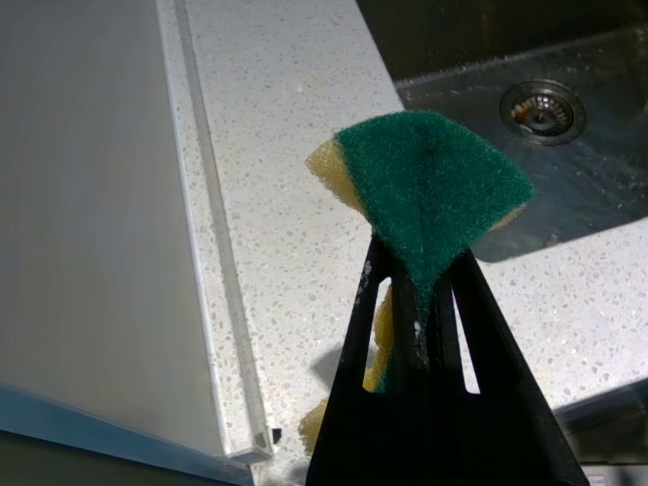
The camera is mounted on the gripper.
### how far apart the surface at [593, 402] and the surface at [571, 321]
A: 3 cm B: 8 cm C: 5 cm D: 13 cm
C

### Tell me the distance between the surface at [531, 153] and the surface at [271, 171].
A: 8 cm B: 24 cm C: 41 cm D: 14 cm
C

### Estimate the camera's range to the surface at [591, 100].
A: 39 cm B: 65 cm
B

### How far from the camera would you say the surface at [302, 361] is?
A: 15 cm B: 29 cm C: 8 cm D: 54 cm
B

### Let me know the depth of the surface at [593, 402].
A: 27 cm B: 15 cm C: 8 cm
A

